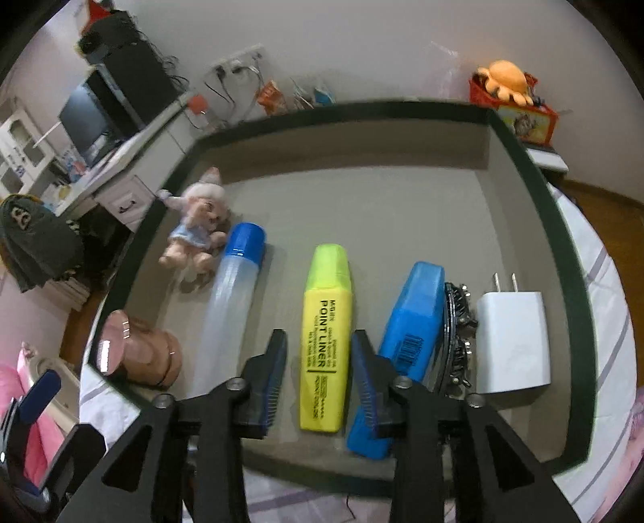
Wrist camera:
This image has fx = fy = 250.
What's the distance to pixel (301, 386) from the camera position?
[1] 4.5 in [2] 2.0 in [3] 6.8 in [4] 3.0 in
[1]

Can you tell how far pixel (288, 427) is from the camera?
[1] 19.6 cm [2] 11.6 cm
[2]

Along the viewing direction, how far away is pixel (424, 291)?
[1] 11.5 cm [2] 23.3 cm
[1]

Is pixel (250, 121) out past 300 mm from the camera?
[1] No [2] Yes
[1]

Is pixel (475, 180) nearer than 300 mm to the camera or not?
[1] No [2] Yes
[2]

